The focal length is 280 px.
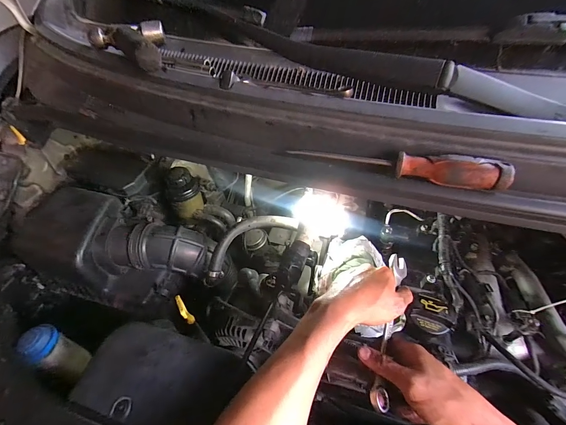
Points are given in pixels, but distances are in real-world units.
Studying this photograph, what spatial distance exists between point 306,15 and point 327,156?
0.253m

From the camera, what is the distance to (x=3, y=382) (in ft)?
1.202

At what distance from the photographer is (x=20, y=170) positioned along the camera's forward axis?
1.941 feet

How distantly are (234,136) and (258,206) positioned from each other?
0.521 metres

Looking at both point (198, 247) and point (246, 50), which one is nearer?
point (246, 50)

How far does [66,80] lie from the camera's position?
51.7 centimetres

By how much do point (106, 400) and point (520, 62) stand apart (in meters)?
0.664

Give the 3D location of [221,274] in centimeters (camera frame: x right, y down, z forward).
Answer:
(-11.9, 12.0, 54.6)

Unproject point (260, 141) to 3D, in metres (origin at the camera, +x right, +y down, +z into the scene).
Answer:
(-0.028, -0.089, 0.351)

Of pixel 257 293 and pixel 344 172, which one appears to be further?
pixel 257 293

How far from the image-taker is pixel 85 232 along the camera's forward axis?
551 mm

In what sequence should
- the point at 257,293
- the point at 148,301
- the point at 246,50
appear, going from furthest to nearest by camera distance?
the point at 148,301, the point at 257,293, the point at 246,50

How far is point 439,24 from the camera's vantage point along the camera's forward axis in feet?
1.223

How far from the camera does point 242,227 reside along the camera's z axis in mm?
559

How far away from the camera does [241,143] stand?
363mm

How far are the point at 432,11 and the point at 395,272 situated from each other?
1.179 ft

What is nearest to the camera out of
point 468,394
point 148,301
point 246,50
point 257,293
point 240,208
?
point 468,394

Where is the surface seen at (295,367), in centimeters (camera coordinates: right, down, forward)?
(1.3, 16.1, 29.4)

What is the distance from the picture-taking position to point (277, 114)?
0.338 meters

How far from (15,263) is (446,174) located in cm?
80.0

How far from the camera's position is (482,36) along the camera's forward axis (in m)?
0.352

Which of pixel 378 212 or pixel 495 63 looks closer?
pixel 495 63

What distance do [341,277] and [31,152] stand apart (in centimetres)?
72.9
